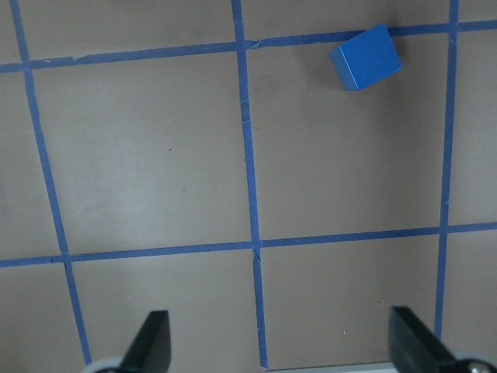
### How far to the left or right of where the gripper is pointing is the blue block @ (366,58)?
right 10.3cm

### To aim the TCP right at the blue block @ (366,58), is that up or down in the image?
up

### The blue block @ (366,58): how far in front of the fingers, along the direction the hand points?
21.7cm

